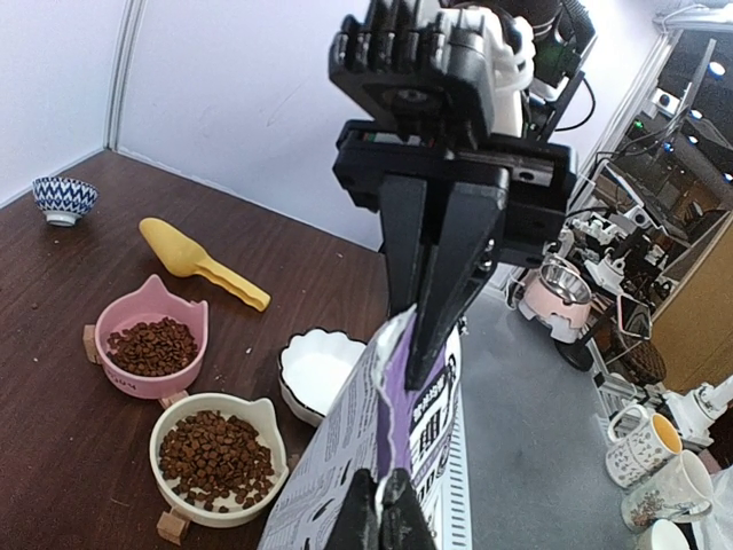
Operator: Is the pink bowl at (x=151, y=303) on the left or right of the gripper as seen in the photo?
[1] right
[2] left
Robot: [2]
Operator: Along the approach direction, how far must the gripper still advance to reach the pink bowl at (x=151, y=303)?
[1] 29.5 centimeters
[2] 15.9 centimeters
[3] 100.7 centimeters
[4] 54.5 centimeters
Robot: [1]
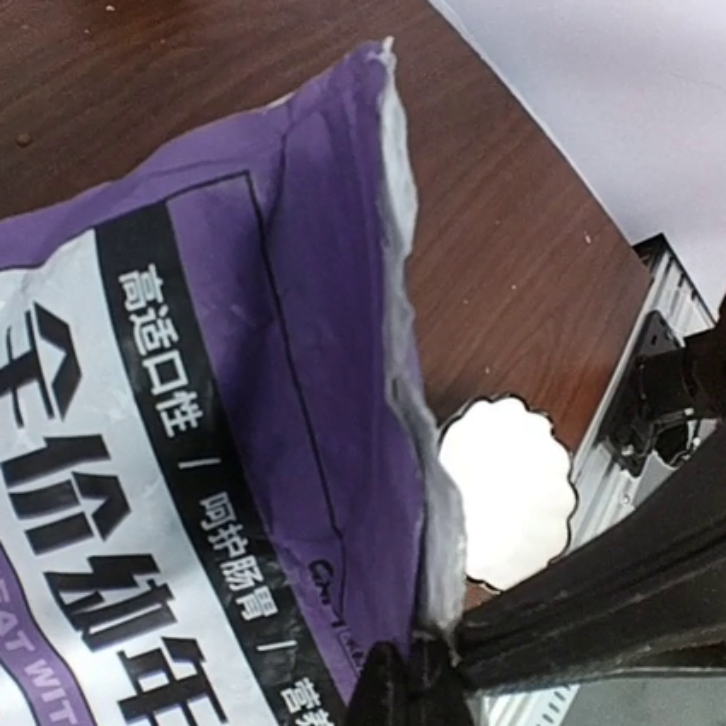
Operator: Is the purple bag at (x=144, y=482) on the left or right of the gripper as seen in the photo?
[1] left
[2] right
Robot: [1]
Operator: Along the approach direction, how far must the gripper still advance to reach the purple bag at (x=144, y=482)?
[1] 1.6 centimeters
[2] 2.9 centimeters
[3] 5.6 centimeters
Robot: [2]
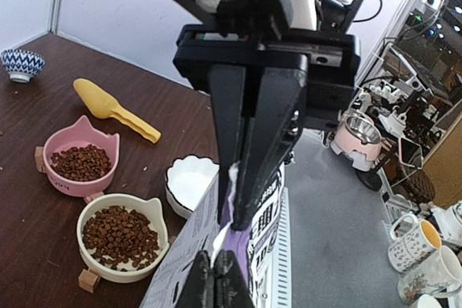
Operator: Is the pink bowl at (x=80, y=134) on the left or right of the gripper as seen in the photo?
[1] right
[2] left
Robot: [2]
Operator: Along the approach direction, how far must the gripper still advance to reach the pink bowl at (x=80, y=134)?
[1] 20.1 centimeters
[2] 92.5 centimeters
[3] 33.4 centimeters
[4] 55.6 centimeters
Robot: [3]
